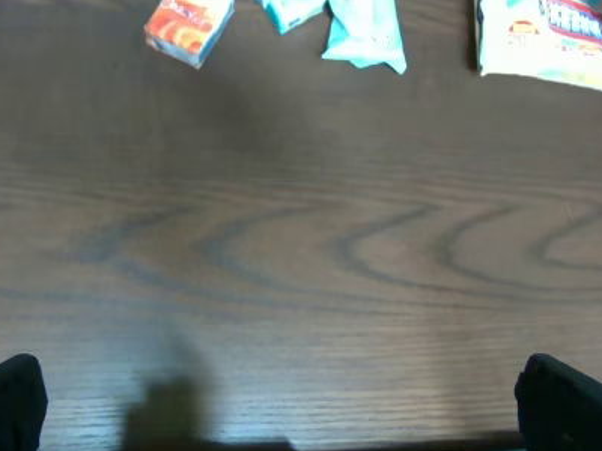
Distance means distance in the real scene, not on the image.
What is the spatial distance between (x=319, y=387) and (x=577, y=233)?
29.6 centimetres

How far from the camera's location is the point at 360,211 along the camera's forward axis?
44.1 centimetres

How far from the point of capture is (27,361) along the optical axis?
9.2 cm

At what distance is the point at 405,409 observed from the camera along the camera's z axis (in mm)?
419

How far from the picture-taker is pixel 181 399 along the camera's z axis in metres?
0.379

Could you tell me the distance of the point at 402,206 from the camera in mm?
452

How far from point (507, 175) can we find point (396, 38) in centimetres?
17.1

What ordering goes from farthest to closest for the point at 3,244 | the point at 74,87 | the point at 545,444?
the point at 74,87
the point at 3,244
the point at 545,444

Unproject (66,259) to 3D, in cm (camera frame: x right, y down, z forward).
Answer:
(-18.5, 2.7, 37.6)

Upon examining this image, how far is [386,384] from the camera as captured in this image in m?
0.419

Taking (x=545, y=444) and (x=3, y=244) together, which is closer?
(x=545, y=444)

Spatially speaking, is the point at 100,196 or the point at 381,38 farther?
the point at 381,38

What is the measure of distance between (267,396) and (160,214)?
17.1cm

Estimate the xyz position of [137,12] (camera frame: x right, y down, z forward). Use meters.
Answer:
(-0.147, -0.192, 0.426)

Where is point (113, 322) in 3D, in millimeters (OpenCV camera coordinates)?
(-147, 76, 377)

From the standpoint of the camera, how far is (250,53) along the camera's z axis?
44.4 cm

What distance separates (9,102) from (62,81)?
45mm

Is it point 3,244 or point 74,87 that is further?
point 74,87

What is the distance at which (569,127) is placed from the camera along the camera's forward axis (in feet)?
1.679

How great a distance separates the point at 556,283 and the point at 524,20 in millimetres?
265

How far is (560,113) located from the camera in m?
0.512

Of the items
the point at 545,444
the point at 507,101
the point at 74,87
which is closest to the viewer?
the point at 545,444

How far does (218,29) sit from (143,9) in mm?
74
